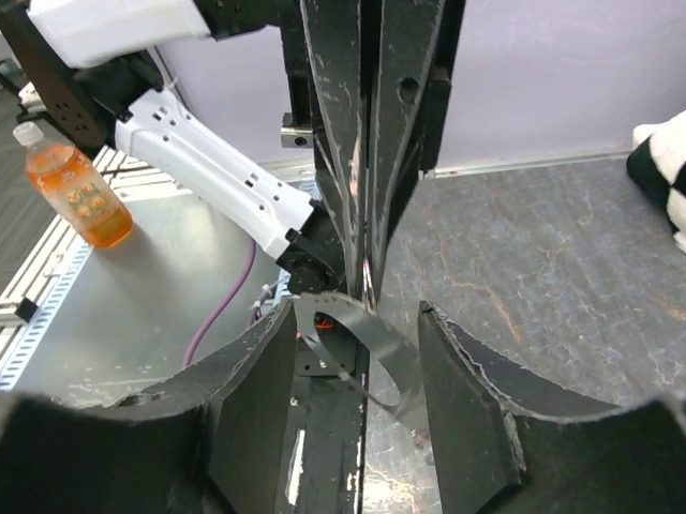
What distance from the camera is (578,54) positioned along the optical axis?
2.029 feet

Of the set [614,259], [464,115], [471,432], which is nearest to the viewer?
[471,432]

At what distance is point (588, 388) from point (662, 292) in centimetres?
14.9

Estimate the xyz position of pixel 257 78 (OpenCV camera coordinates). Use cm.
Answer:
(-12.6, -26.7, 69.7)

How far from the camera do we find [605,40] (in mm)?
600

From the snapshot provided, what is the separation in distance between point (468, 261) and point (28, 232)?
2.343 meters

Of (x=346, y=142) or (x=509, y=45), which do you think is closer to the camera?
(x=346, y=142)

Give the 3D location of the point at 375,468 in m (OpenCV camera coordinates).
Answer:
(0.032, 0.205, 0.445)

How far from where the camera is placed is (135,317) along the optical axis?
64.2 cm

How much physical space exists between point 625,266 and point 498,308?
15.8 centimetres

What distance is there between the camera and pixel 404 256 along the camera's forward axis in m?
0.612

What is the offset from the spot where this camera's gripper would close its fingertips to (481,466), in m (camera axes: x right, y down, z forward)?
(0.016, 0.014, -0.081)

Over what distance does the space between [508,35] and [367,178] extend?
0.553 m

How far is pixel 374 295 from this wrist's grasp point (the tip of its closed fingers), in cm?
3.3

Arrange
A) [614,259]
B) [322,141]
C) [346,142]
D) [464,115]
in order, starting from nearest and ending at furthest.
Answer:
[346,142]
[322,141]
[614,259]
[464,115]

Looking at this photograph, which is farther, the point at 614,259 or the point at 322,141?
the point at 614,259

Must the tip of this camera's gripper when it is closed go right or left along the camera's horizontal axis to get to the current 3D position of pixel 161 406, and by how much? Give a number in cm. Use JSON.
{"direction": "left", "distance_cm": 3.1}

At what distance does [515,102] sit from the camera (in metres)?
0.683

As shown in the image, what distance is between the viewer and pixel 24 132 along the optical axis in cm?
63.5

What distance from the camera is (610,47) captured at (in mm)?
607

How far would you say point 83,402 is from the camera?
0.569 m

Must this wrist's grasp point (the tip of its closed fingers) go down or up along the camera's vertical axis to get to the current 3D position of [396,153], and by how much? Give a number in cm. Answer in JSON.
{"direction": "up", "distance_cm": 5.6}

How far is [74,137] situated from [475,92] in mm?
523

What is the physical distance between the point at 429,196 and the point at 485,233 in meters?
0.110

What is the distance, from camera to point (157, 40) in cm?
33.4

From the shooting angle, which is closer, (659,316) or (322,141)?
(322,141)

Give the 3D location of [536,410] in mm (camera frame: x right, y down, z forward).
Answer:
(27, 21, 63)
